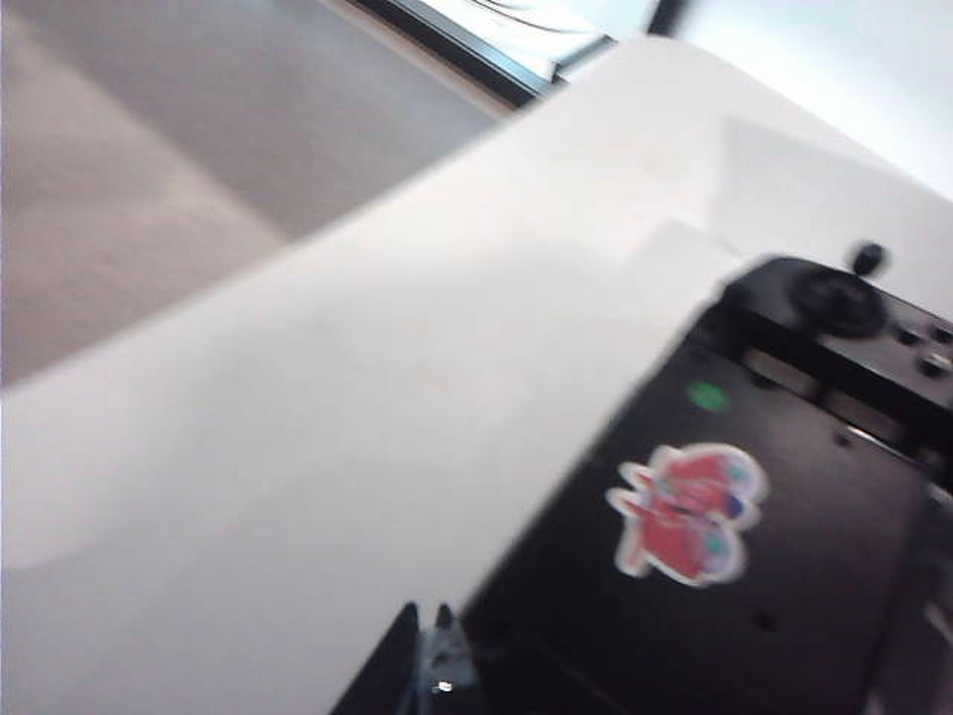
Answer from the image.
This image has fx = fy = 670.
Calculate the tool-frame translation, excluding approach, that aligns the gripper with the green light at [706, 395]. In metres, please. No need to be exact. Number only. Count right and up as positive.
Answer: 0.07, -0.03
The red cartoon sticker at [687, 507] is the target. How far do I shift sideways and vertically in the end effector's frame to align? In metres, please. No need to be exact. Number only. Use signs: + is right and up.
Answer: 0.06, -0.04
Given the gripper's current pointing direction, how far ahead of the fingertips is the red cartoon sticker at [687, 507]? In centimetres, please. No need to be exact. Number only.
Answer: 7
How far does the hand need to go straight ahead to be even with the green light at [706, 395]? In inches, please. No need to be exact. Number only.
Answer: 4
